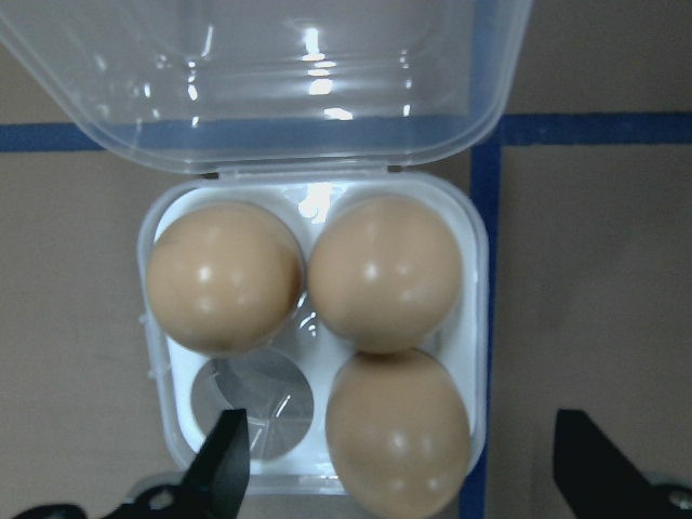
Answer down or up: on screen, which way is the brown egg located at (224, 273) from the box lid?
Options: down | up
down

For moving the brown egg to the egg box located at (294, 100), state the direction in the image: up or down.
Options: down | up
up

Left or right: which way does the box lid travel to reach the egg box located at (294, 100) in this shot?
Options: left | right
right

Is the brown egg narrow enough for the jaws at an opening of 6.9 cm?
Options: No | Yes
Yes

